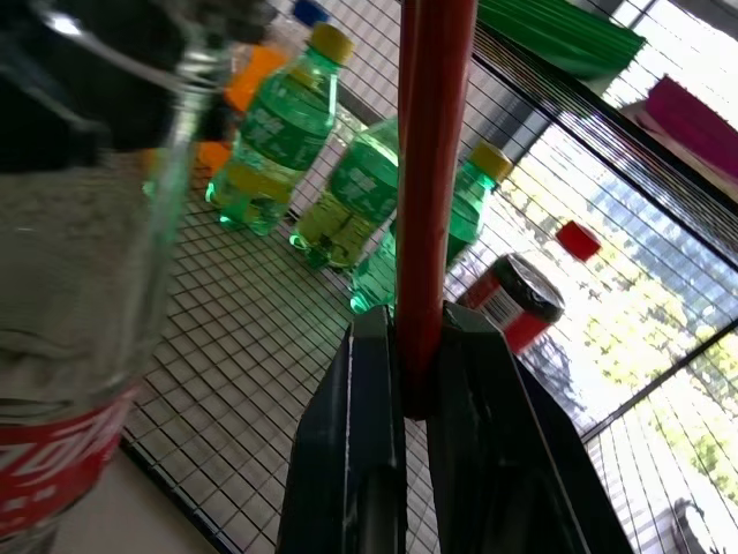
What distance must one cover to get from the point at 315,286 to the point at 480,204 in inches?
5.52

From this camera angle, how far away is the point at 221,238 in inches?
13.24

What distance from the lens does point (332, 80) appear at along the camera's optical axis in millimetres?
313

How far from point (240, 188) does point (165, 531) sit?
0.230 m

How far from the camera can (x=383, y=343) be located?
0.259 feet

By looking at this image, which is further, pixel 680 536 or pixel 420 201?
pixel 680 536

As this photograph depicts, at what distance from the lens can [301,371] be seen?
280 mm

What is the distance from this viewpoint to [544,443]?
0.062m

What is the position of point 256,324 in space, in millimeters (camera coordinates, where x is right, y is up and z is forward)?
(-67, -30, 287)

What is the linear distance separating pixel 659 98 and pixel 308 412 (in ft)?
0.517

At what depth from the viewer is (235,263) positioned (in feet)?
1.062

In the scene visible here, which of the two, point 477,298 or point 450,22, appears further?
point 477,298

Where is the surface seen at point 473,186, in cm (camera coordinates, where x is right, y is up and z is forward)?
(7.9, 6.4, 32.6)

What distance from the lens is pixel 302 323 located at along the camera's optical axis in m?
0.318

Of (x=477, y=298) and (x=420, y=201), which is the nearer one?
(x=420, y=201)

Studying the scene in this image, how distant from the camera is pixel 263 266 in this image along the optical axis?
342 millimetres

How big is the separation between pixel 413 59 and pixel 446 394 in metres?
0.050

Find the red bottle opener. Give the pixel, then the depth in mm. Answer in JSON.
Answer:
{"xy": [432, 173], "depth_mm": 70}
